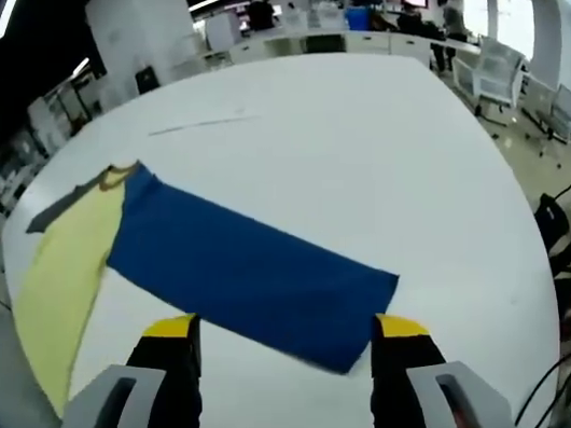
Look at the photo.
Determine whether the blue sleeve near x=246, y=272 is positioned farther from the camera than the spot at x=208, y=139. No
